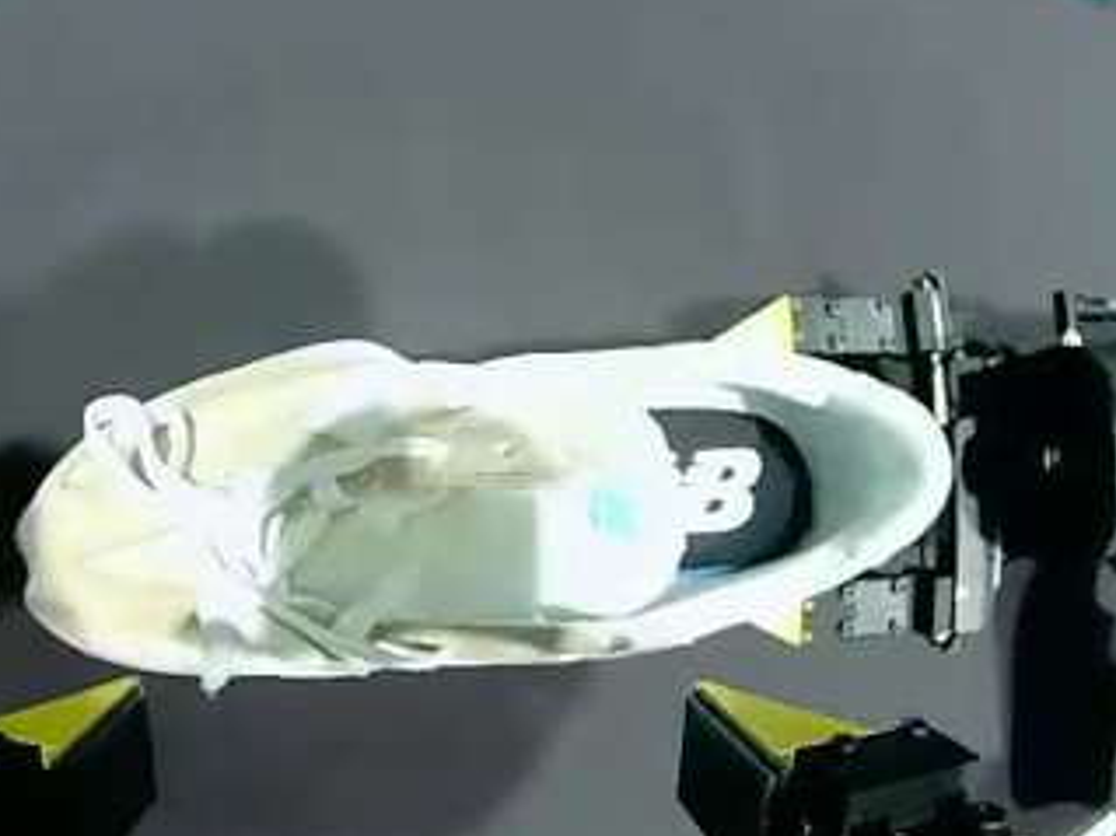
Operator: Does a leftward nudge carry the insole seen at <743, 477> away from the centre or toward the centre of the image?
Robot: toward the centre
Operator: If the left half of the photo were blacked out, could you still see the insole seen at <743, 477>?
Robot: yes
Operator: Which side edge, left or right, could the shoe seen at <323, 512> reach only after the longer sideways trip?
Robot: right
